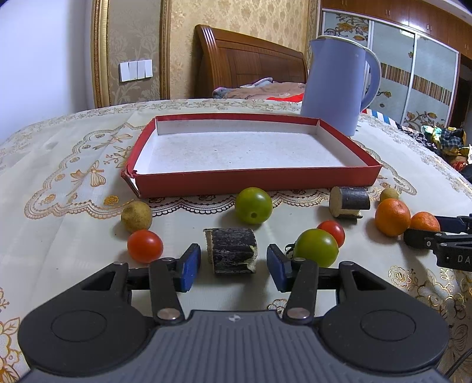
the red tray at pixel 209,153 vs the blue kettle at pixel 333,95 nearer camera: red tray
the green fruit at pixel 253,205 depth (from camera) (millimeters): 192
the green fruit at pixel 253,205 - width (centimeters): 3
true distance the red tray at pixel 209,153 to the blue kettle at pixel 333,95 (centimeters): 33
